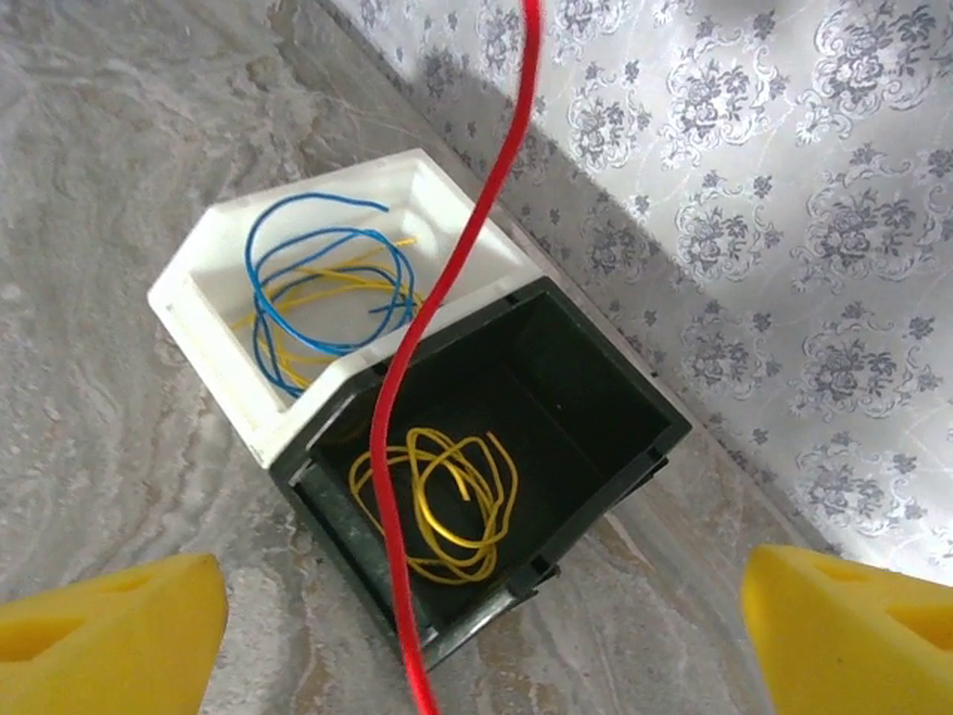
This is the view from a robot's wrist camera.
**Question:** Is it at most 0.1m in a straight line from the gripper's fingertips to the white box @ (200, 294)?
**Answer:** no

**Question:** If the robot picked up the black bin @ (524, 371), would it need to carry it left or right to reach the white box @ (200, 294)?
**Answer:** left

